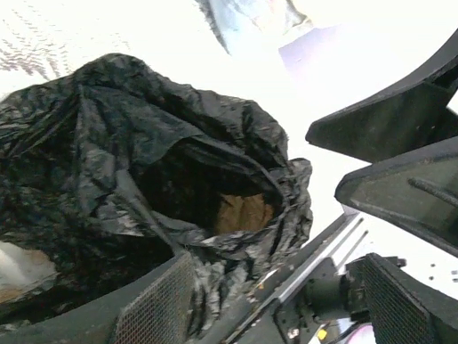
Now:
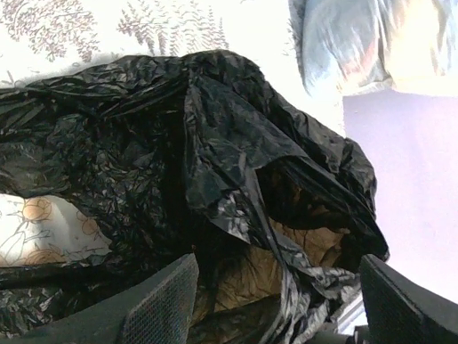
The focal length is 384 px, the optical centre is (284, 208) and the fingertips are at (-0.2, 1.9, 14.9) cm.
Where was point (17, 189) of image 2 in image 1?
out of view
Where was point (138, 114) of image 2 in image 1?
[50, 141]
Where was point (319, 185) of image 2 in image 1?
[218, 157]
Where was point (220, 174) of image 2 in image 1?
[95, 184]
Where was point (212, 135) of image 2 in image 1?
[88, 148]
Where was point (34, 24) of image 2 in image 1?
out of view
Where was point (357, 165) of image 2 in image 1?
[259, 124]
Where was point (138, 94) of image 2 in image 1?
[38, 124]
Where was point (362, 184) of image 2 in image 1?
[269, 140]
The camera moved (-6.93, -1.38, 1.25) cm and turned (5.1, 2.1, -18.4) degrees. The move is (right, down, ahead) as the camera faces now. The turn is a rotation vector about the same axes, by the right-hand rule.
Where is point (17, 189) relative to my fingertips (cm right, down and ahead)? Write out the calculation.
In image 1: out of view, so can't triangulate
Depth ≈ 22.5 cm
Right of the camera ≈ -15.9 cm
Down from the camera ≈ -1.1 cm
From the fingertips = (right, down, depth) − fingertips = (-15.9, -1.1, 22.5) − (-0.2, 1.9, 14.9) = (-15.7, -3.0, 7.6) cm
Would closing now pinch that exact spot? no
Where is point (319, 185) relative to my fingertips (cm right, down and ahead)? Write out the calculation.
In image 1: (218, 157)
Lens distortion: small
Without the rotation = (218, 157) rotated by (-5.1, -2.1, 18.4) degrees = (218, 170)
Disparity in x = 218 − 319 = -101 px
Pixels from centre = 218 − 284 = -66 px
Depth = (focal length × move right − pixels from centre × move ahead) ÷ disparity = (384 × (-6.93) − (-66) × 1.25) ÷ (-101) = (-2661.12 − (-82.5)) ÷ (-101) = -2578.62 ÷ (-101) = 25.5 cm
Right of the camera = (x − centre x) × depth ÷ focal length = (319 − 284) × 25.5 ÷ 384 = 2.3 cm
Down from the camera = (y − centre y) × depth ÷ focal length = (185 − 208) × 25.5 ÷ 384 = -1.5 cm
From the fingertips = (right, down, depth) − fingertips = (2.3, -1.5, 25.5) − (-0.2, 1.9, 14.9) = (2.5, -3.4, 10.6) cm
Would closing now pinch that exact spot? no
